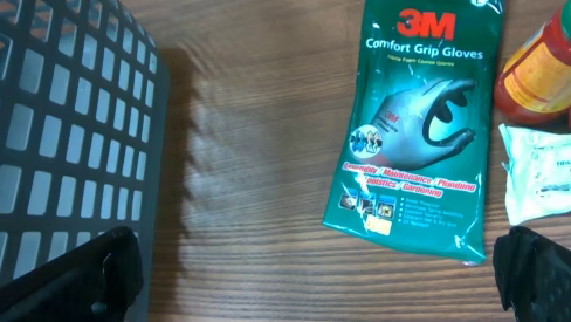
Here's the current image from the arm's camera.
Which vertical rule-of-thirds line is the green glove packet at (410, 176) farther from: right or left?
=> left
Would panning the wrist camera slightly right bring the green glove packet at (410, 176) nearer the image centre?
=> yes
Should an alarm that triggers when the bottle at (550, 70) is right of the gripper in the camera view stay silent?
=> no
